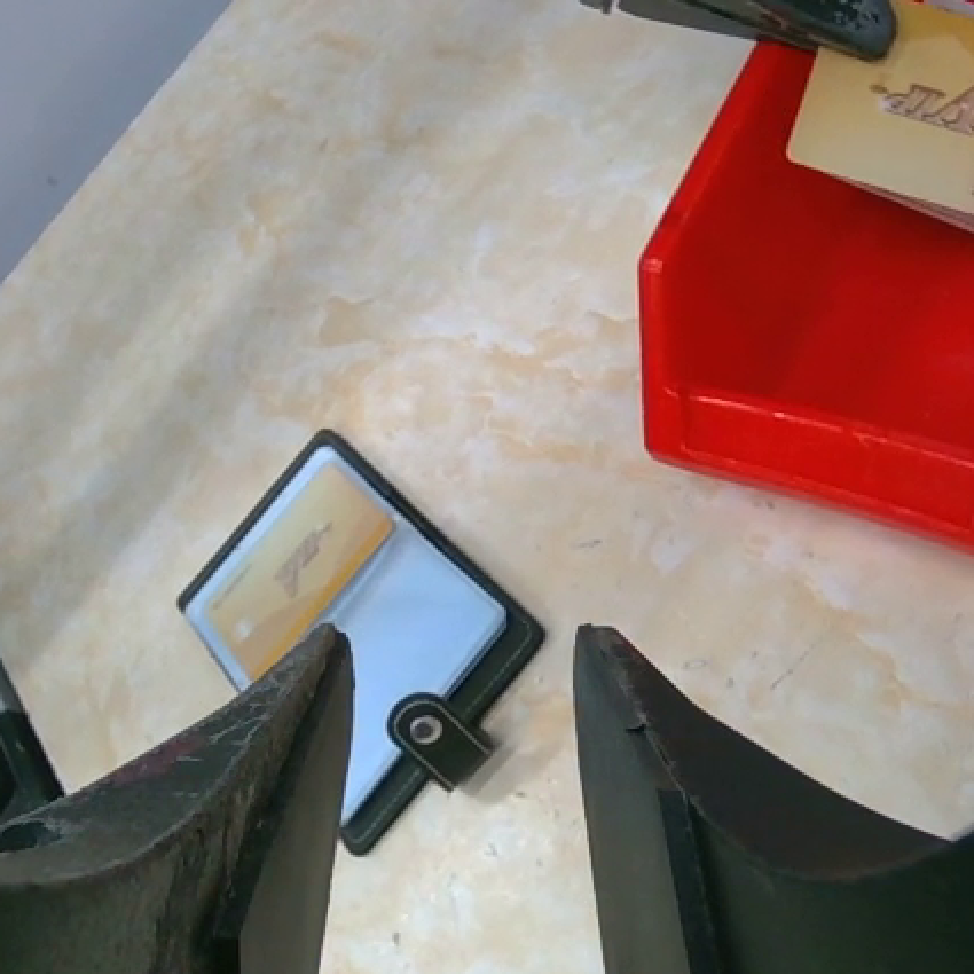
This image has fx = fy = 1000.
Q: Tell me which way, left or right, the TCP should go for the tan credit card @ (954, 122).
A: right
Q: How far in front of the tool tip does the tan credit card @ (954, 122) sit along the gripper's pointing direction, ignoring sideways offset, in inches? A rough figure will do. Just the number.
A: 8
